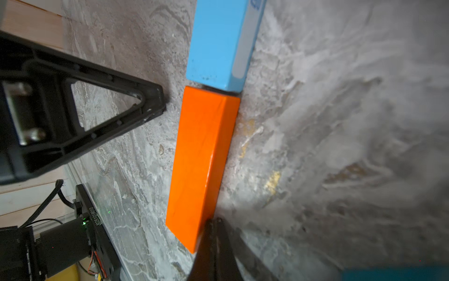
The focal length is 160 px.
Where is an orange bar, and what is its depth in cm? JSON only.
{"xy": [209, 109], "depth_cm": 7.3}
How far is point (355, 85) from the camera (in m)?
0.05
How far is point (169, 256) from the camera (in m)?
0.14
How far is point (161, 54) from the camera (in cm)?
11.6
